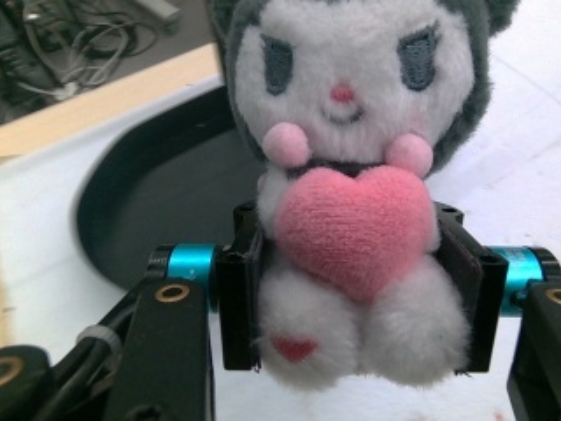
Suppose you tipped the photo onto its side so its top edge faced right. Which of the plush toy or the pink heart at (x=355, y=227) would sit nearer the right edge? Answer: the plush toy
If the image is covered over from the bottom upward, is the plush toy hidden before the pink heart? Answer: no
